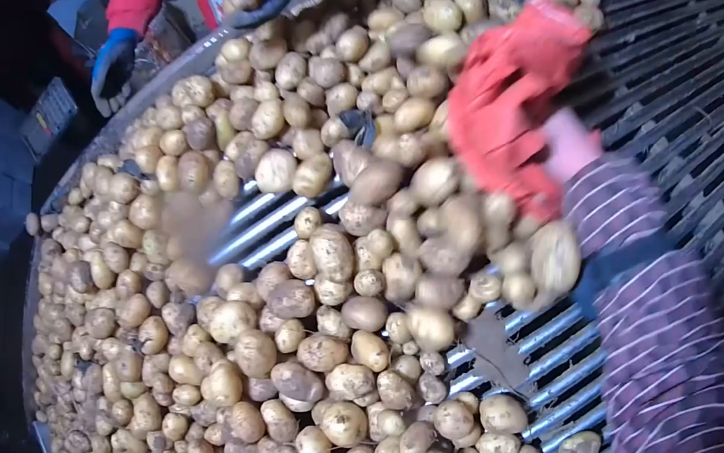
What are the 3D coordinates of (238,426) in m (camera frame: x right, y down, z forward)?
(-0.141, 0.206, 0.332)

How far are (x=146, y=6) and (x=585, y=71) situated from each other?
73.4 centimetres

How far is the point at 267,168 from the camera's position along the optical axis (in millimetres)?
429

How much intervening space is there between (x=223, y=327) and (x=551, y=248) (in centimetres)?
34.3

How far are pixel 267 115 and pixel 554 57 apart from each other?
313 millimetres

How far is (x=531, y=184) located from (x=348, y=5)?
1.228ft

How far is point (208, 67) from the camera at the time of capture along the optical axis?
1.729ft

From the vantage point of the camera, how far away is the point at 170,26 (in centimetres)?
97.0

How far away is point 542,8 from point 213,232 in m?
0.48

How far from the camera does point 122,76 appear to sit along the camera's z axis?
1.724 ft

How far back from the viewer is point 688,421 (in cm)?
13.9

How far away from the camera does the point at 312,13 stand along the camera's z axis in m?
0.46

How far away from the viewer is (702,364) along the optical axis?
164 mm

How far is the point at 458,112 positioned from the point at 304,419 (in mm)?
359

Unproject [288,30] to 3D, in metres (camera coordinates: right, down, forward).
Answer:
(-0.115, -0.270, 0.456)

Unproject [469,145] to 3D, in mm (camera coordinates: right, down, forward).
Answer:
(95, -74, 315)

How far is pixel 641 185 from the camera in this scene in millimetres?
253

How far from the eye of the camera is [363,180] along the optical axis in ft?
1.17
